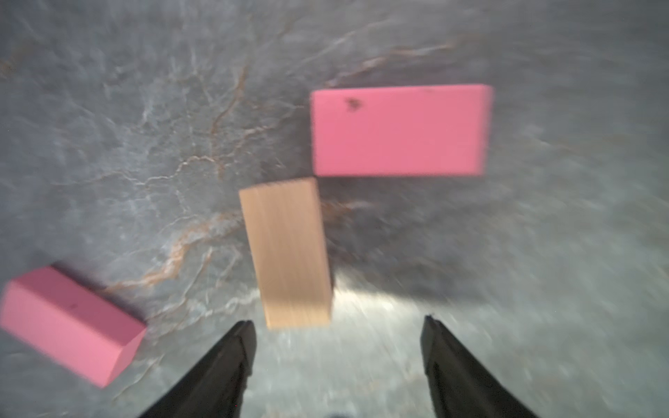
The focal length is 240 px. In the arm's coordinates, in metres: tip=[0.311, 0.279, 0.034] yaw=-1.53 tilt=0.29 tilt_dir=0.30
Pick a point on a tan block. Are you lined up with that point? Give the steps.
Tan block: pixel (282, 205)
Where the gripper would land: (339, 306)
Error right in the image ≈ -0.022 m
Error up in the image ≈ 0.050 m
Image right, in the arm's axes = (cos(yaw), sin(yaw)) = (cos(-1.53), sin(-1.53)) = (0.041, -0.999)
Image up, in the arm's axes = (-sin(yaw), cos(yaw)) = (0.999, 0.041)
Move = error right × image right + error up × image up = -0.022 × (0.041, -0.999) + 0.050 × (0.999, 0.041) = (0.049, 0.024) m
New position = tip + move = (0.311, 0.279) + (0.049, 0.024) = (0.360, 0.303) m
Length of the move = √(0.049² + 0.024²) = 0.055 m
Lined up (within 0.02 m)? 0.055 ≥ 0.02, so no
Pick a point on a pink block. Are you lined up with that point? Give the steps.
Pink block: pixel (389, 131)
Where the gripper would land: (339, 306)
Error right in the image ≈ 0.018 m
Error up in the image ≈ 0.076 m
Image right, in the arm's axes = (cos(yaw), sin(yaw)) = (cos(-1.53), sin(-1.53)) = (0.041, -0.999)
Image up, in the arm's axes = (-sin(yaw), cos(yaw)) = (0.999, 0.041)
Move = error right × image right + error up × image up = 0.018 × (0.041, -0.999) + 0.076 × (0.999, 0.041) = (0.077, -0.015) m
New position = tip + move = (0.311, 0.279) + (0.077, -0.015) = (0.388, 0.264) m
Length of the move = √(0.077² + (-0.015)²) = 0.078 m
Lined up (within 0.02 m)? 0.078 ≥ 0.02, so no
